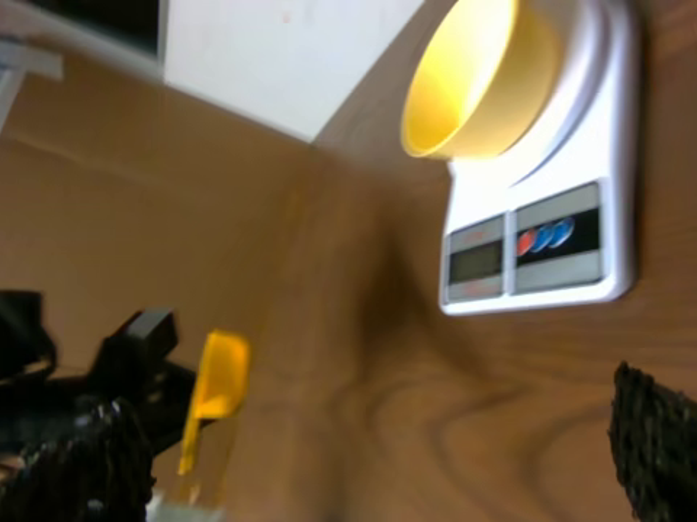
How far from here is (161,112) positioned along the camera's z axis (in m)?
1.033

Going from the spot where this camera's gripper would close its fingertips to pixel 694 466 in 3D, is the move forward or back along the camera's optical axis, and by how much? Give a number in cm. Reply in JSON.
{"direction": "back", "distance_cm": 2.4}

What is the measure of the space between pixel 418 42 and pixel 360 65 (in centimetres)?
23.2

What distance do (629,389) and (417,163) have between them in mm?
446

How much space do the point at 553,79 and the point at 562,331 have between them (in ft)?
0.475

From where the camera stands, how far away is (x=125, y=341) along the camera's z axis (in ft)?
1.223

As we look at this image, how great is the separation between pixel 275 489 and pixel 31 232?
0.665m

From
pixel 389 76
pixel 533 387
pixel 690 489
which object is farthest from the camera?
pixel 389 76

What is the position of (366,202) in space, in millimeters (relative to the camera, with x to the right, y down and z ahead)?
(25, -78, 626)

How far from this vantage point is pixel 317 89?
941 mm

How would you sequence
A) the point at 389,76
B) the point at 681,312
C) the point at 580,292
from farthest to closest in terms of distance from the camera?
the point at 389,76 → the point at 580,292 → the point at 681,312

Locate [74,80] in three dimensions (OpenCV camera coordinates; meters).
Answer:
(-0.563, -0.373, 0.977)

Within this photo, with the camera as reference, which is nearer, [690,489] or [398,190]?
[690,489]

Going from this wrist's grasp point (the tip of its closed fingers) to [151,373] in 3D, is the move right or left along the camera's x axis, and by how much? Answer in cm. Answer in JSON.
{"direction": "left", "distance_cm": 15.6}

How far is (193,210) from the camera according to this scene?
39.90 inches

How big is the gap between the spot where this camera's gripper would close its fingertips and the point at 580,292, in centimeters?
18.7

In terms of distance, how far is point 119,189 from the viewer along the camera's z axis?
3.164ft

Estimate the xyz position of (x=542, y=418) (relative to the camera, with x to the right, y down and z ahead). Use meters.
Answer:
(0.107, 0.087, 0.257)

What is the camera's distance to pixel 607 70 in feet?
0.829

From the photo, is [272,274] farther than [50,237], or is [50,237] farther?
[272,274]

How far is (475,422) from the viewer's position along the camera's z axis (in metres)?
0.305

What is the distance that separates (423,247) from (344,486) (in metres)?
0.238

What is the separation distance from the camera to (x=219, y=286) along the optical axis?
100.4 cm

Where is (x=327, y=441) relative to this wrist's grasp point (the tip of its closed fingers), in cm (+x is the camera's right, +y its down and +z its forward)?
(-2.5, 16.1, 41.7)

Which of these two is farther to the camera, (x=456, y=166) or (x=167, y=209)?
(x=167, y=209)

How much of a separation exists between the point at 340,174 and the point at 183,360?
48.9 cm

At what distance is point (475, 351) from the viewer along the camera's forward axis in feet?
1.074
